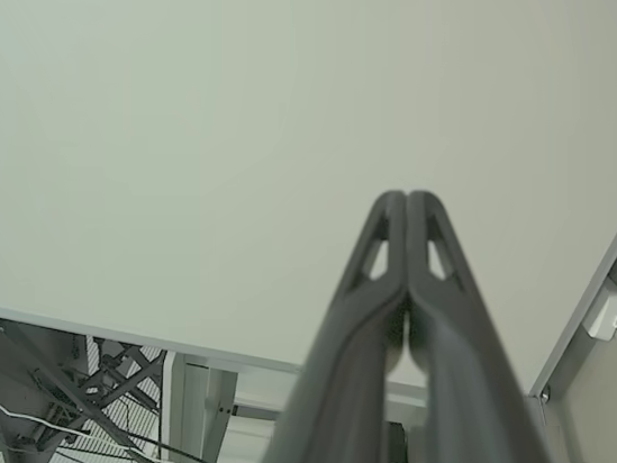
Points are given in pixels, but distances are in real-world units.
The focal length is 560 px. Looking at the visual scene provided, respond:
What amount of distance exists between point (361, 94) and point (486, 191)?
0.237 metres

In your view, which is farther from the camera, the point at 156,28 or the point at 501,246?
the point at 501,246

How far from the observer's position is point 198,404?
56.26 inches

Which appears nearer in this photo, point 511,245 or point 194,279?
point 511,245

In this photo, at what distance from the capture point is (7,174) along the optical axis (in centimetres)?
88.7

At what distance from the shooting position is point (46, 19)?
0.735 meters

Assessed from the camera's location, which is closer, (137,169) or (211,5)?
(211,5)

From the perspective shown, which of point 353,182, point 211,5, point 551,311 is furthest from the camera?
point 551,311

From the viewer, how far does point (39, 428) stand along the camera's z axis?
156.5 cm

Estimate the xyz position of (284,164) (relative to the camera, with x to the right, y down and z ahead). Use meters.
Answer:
(-0.034, -0.098, 0.811)

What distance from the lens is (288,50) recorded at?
0.710m

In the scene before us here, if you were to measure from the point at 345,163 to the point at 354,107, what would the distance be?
8.9 cm

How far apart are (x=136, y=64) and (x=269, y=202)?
0.262 meters

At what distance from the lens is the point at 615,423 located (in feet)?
2.796

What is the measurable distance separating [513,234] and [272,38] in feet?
1.511

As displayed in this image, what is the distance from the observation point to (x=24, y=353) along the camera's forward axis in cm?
141.3

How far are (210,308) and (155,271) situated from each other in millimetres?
111

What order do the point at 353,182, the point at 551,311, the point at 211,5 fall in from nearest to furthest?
the point at 211,5
the point at 353,182
the point at 551,311

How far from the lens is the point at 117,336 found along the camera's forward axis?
1.064 metres

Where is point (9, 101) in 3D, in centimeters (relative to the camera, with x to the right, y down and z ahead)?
(-40.5, -18.0, 81.2)

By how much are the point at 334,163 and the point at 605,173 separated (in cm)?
40.0

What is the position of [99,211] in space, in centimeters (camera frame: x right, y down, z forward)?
(-31.4, -3.3, 90.5)

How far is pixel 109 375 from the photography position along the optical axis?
1763 millimetres
